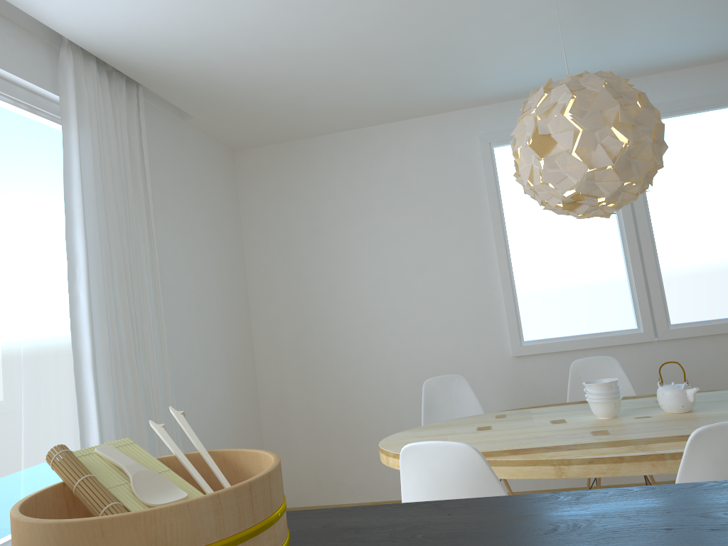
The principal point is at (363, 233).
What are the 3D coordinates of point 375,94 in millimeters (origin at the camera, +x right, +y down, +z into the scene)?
(76, -899, 4086)

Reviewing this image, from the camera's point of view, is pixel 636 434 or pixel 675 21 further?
pixel 675 21

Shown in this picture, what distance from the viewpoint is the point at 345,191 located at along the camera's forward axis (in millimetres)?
4734

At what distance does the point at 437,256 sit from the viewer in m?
4.54

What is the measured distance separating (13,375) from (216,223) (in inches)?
80.7

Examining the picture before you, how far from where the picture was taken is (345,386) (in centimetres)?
458

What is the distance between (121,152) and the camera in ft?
10.6

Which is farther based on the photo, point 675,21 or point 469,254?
point 469,254

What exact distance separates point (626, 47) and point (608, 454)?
8.63 ft

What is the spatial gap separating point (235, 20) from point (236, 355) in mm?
2401

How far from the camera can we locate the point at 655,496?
0.99m

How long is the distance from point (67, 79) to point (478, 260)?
2.84m

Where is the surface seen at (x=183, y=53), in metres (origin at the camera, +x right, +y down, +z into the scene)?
(-0.91, -0.90, 3.16)

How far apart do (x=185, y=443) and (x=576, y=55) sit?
3248 mm

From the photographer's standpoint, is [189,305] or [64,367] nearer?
[64,367]

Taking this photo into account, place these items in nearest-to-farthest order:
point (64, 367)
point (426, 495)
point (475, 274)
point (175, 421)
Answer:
1. point (426, 495)
2. point (64, 367)
3. point (175, 421)
4. point (475, 274)

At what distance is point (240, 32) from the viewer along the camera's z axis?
3.01 meters

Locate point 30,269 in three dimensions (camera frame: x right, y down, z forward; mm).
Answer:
(-1422, 153, 2681)

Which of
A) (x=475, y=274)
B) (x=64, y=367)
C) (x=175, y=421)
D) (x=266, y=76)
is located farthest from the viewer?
(x=475, y=274)

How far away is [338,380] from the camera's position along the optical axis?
4.59 metres

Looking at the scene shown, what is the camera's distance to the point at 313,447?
457 cm

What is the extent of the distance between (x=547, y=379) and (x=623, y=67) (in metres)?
2.15

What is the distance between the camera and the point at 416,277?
4.56 metres
